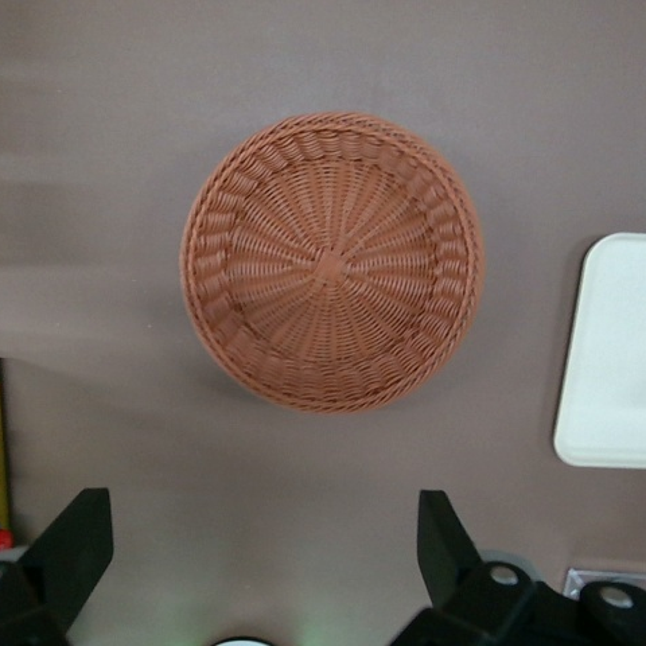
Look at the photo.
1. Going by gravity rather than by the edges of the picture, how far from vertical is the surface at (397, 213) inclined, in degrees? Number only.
88
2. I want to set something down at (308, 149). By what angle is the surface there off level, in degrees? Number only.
60
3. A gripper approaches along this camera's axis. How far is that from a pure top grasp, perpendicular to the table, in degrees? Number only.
13
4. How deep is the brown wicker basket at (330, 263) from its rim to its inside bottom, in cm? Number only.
5
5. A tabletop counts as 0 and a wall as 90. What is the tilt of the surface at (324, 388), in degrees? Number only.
56
